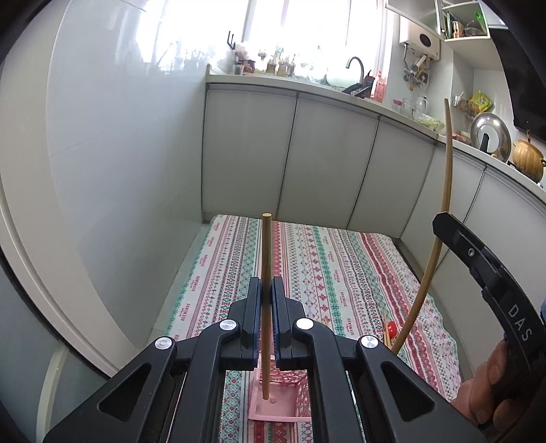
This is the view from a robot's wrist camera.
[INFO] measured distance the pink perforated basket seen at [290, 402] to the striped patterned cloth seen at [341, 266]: 36.2 centimetres
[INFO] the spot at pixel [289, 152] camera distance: 91.8 centimetres
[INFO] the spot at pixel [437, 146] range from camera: 79.8 centimetres
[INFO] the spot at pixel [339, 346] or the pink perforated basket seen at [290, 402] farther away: The pink perforated basket seen at [290, 402]
